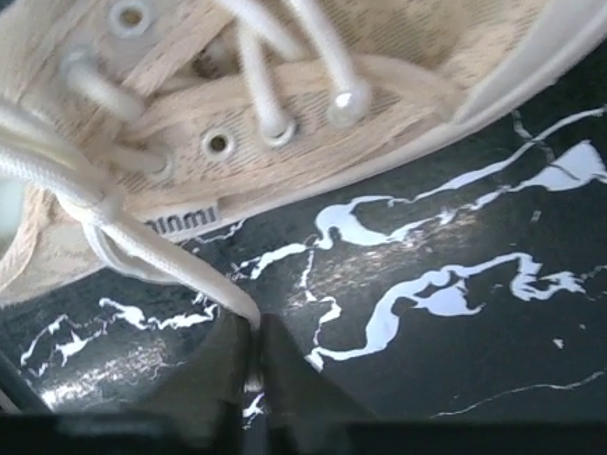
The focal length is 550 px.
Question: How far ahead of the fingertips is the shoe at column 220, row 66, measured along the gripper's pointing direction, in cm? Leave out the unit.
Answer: 3.1

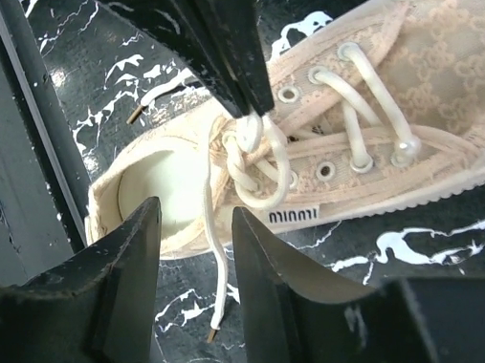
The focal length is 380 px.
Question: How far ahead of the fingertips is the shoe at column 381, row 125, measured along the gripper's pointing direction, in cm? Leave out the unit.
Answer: 2.9

